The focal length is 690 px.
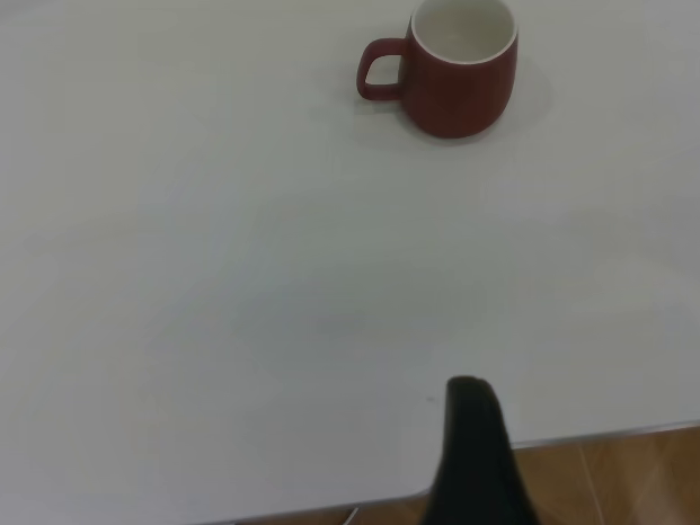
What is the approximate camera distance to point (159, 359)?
1.534 ft

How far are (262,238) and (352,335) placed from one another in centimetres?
10.2

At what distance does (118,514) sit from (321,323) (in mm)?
172

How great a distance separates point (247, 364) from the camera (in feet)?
1.52

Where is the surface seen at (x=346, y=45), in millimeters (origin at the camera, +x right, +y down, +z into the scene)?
(-3, -187, 599)

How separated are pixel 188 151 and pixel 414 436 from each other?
0.28 metres

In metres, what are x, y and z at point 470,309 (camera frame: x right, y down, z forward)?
(0.084, 0.033, 0.480)

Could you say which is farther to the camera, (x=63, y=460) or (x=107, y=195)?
(x=107, y=195)

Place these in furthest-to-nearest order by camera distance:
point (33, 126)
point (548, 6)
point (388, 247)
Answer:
1. point (548, 6)
2. point (33, 126)
3. point (388, 247)

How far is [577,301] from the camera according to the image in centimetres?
48.1

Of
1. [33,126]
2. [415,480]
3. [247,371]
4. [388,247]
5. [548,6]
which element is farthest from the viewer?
[548,6]

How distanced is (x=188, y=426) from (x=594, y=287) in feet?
0.96

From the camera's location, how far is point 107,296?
49.1 cm

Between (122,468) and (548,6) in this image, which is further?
(548,6)

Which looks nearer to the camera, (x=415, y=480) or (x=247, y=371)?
(x=415, y=480)

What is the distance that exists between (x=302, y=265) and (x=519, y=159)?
0.19 meters

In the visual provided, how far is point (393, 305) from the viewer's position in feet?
1.58

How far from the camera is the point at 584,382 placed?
454 millimetres

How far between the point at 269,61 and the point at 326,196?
0.15 metres

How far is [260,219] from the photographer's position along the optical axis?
1.702ft

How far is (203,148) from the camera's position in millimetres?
550

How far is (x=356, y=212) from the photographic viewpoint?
1.705 ft

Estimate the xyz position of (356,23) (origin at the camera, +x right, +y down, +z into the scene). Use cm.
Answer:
(0.6, -21.0, 61.0)
